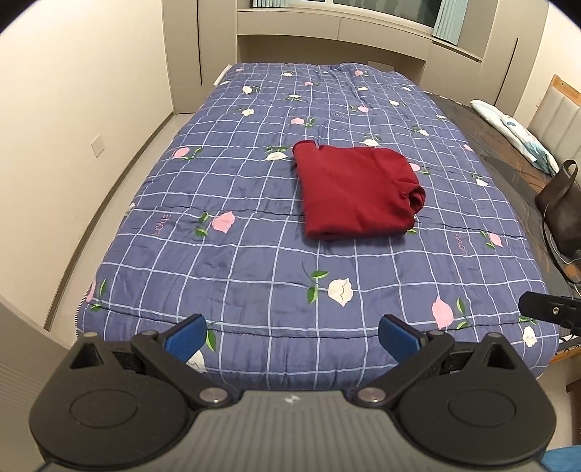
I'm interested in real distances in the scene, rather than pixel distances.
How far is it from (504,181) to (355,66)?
0.901 m

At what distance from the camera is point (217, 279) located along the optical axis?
0.406 metres

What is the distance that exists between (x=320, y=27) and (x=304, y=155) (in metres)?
1.512

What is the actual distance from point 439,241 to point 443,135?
0.550 meters

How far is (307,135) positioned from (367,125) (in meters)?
0.231

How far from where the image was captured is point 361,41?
1.365m

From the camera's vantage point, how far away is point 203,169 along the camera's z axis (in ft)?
1.830

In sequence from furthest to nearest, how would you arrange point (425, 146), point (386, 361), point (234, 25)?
point (234, 25) → point (425, 146) → point (386, 361)

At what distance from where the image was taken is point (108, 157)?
3.740ft

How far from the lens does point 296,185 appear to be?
0.549 m

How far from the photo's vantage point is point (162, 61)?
1.394 meters

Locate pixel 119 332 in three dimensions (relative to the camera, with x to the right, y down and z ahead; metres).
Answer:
(-0.272, 0.124, 0.344)

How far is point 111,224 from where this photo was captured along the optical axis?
1.143 meters

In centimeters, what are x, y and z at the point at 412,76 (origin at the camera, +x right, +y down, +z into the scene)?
(92.8, -137.6, 163.3)

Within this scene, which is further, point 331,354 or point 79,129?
point 79,129

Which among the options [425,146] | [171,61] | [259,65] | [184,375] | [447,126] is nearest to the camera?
[184,375]

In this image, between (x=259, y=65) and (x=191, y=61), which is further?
(x=191, y=61)

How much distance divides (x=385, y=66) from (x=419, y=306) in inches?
92.95

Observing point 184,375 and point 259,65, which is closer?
point 184,375

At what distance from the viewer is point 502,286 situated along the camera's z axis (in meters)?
0.420

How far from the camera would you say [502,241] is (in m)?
0.501

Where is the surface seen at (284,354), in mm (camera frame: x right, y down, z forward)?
(-12, 139, 348)

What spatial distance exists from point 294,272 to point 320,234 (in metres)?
0.082
